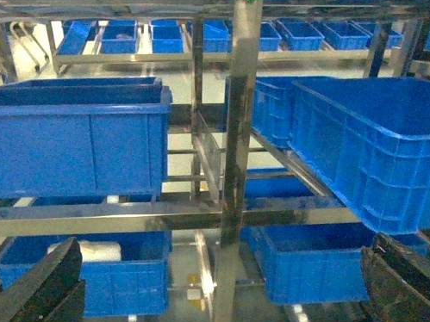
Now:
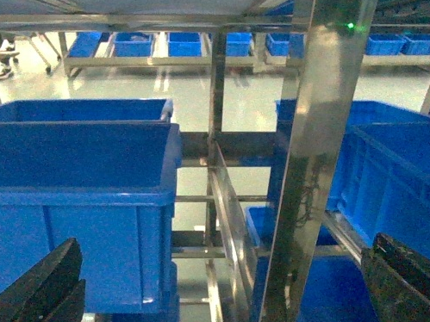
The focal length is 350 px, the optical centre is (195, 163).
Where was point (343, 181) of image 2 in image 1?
[290, 124]
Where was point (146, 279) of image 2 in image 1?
[153, 168]
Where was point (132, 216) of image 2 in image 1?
[144, 121]
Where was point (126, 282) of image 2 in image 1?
[139, 171]
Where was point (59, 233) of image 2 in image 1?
[96, 136]
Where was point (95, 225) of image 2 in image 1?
[120, 129]
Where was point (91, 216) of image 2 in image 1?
[118, 123]
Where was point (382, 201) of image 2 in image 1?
[309, 127]
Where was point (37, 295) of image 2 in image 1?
on the gripper
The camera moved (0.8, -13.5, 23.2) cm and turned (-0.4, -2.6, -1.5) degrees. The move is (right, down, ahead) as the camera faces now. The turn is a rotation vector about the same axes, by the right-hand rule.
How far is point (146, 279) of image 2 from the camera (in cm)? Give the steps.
In image 1: (153, 168)
Lens distortion: small
With the camera's turn undone = (153, 168) rotated by (0.4, 2.6, 1.5) degrees = (169, 165)
Parallax in y = 165 - 279 = -114 px
Pixels from centre = 165 - 163 = 2 px
Depth = (focal length · move down - pixels from centre · move ahead) / parallax = (350 · (-13.5) - 2 · 23.2) / (-114) = (-4725 - 46.4) / (-114) = -4771.4 / (-114) = 41.9 cm
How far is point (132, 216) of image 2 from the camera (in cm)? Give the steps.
In image 1: (144, 121)
Lens distortion: small
With the camera's turn undone = (144, 121) rotated by (0.4, 2.6, 1.5) degrees = (161, 118)
Parallax in y = 118 - 216 = -98 px
Pixels from centre = 118 - 163 = -45 px
Depth = (focal length · move down - pixels from centre · move ahead) / parallax = (350 · (-13.5) - (-45) · 23.2) / (-98) = (-4725 - (-1044)) / (-98) = -3681 / (-98) = 37.6 cm
